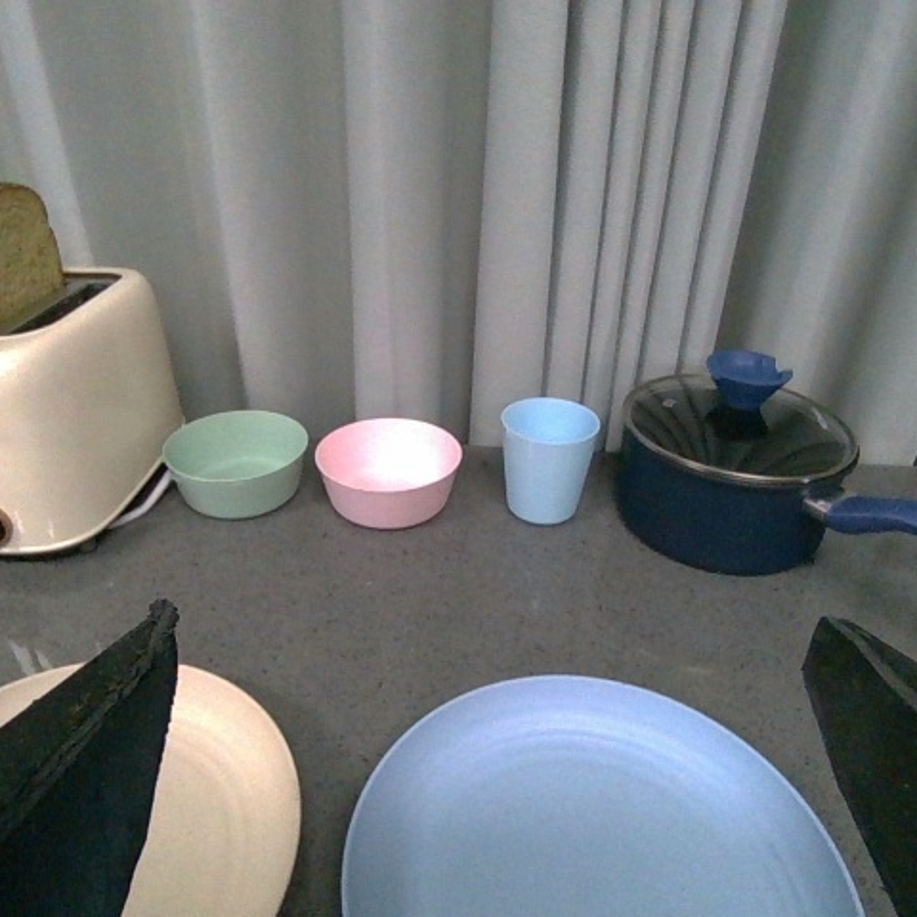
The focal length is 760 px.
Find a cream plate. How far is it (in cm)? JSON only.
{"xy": [222, 774], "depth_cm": 38.7}
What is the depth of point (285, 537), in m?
0.58
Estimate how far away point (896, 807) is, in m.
0.08
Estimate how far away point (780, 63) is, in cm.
53.8
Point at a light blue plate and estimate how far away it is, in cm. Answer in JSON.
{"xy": [604, 805], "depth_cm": 38.1}
